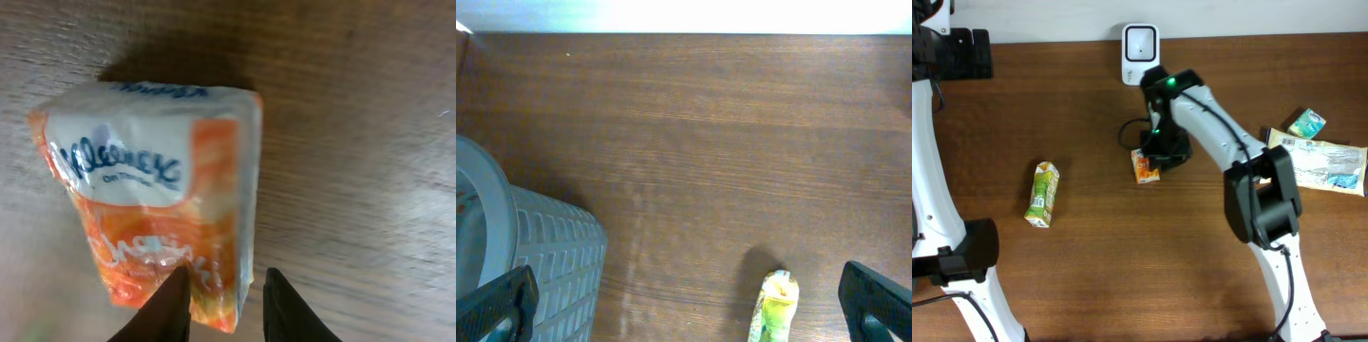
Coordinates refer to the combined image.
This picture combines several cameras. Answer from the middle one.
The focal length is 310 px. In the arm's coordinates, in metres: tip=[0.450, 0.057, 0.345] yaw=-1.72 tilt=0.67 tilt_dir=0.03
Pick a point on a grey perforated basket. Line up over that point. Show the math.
Grey perforated basket: pixel (556, 256)
Spot straight below the gripper: (724, 245)
Error right in the image: about -0.154 m
Error up in the image: about -0.009 m
Image right, in the arm's axes = (cos(yaw), sin(yaw)) = (cos(-1.72), sin(-1.72)) = (-0.149, -0.989)
Image up, in the arm's axes = (-sin(yaw), cos(yaw)) = (0.989, -0.149)
Move = error right * image right + error up * image up = -0.154 * (-0.149, -0.989) + (-0.009) * (0.989, -0.149) = (0.014, 0.154) m
New position = tip + move = (0.450, 0.057) + (0.014, 0.154) = (0.464, 0.211) m
Distance to move = sqrt(0.014^2 + 0.154^2) = 0.155 m
Lined up to begin with (within 0.02 m)? 0.155 >= 0.02, so no
